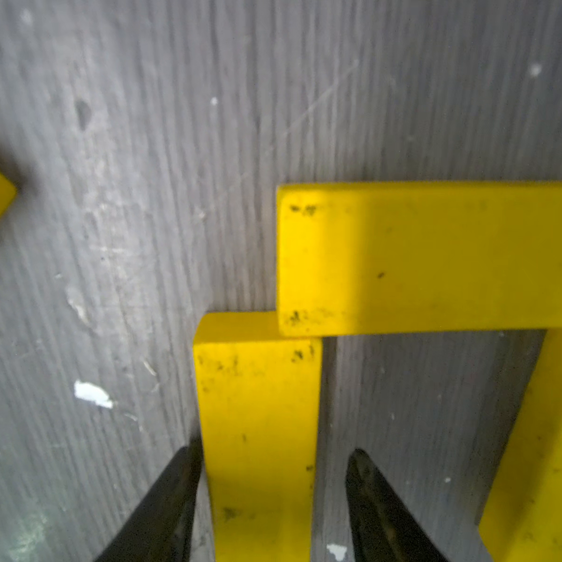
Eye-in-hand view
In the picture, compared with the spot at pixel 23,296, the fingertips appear lower.
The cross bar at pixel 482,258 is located 7 cm from the end effector's fingertips.
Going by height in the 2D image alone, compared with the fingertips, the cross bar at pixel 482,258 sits higher.
